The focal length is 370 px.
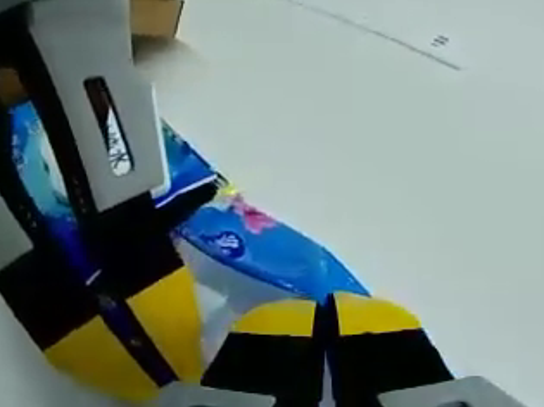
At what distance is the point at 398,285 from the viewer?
0.184m

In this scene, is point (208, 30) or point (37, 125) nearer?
point (37, 125)

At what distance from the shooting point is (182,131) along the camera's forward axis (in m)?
0.274

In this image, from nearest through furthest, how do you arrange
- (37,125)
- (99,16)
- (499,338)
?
(99,16) < (499,338) < (37,125)

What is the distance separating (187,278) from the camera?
103 mm

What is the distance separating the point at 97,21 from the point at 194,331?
9.1 cm

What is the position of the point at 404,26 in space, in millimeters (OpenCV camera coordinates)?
(140, -187, 335)

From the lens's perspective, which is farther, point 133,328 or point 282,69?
point 282,69

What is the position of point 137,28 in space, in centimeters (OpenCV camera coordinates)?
(-13.5, -15.9, 30.3)

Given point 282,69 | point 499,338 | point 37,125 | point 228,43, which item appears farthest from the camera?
point 228,43

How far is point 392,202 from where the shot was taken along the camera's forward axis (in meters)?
0.215

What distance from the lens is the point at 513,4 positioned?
0.361 meters

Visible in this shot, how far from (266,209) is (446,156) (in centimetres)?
12.7

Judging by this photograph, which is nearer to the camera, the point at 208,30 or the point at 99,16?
the point at 99,16

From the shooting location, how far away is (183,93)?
30.3cm

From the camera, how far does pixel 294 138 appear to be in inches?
10.05

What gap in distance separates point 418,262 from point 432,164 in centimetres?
7.5

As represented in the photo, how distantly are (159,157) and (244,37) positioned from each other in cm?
30.1

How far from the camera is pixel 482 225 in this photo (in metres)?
0.195

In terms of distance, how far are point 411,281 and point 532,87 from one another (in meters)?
0.232

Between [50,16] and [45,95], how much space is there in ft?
0.068

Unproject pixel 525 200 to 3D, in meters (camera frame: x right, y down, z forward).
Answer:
(0.164, 0.005, 0.198)

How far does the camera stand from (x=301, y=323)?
9.3 cm
